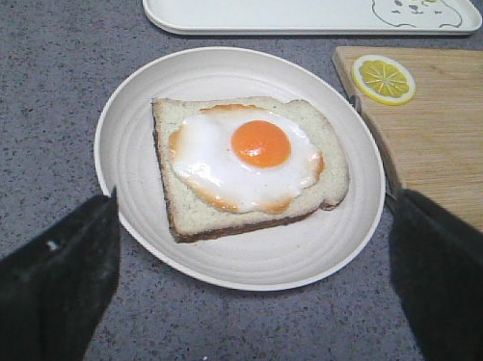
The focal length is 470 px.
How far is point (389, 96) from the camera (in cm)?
41.3
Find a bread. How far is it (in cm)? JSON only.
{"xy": [196, 220], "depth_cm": 28.9}
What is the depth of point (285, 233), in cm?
31.5
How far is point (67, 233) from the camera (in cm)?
8.5
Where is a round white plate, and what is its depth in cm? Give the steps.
Location: (296, 254)
Edge pixels: (101, 113), (377, 223)
Span in the image = sqrt((377 - 101)**2 + (223 - 113)**2) = 297 px
Real span ~ 19.5 cm
Depth = focal length * real span / span in the image = 470 * 19.5 / 297 = 30.9 cm
